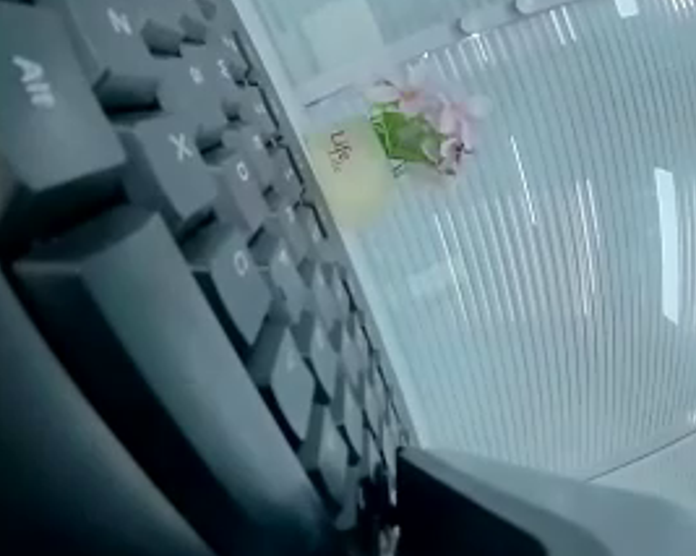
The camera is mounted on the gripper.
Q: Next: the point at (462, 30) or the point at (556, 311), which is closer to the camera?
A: point at (462, 30)
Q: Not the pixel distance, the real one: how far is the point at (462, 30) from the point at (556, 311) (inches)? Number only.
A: 21
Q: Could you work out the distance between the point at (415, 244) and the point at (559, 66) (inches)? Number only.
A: 15
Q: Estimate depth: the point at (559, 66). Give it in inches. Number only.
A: 22
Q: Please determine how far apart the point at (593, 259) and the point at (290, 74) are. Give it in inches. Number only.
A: 25
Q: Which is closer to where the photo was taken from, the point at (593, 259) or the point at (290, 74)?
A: point at (290, 74)
